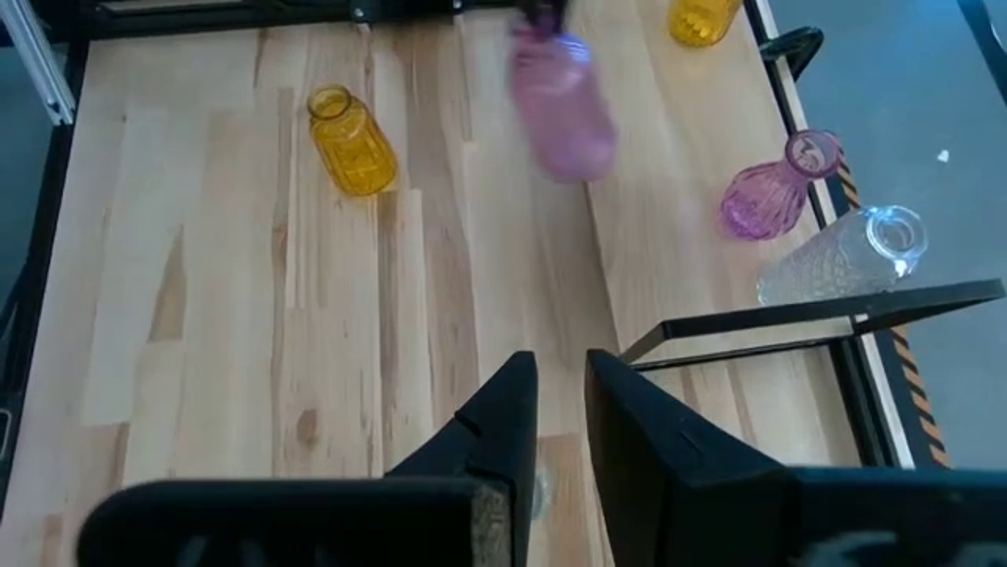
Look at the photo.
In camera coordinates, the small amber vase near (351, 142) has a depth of 0.439 m.
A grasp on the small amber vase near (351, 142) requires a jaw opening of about 0.055 m.
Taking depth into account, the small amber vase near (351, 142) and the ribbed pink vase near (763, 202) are 0.342 m apart.
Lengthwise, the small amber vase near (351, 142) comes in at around 0.109 m.
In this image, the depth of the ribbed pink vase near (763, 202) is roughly 0.393 m.
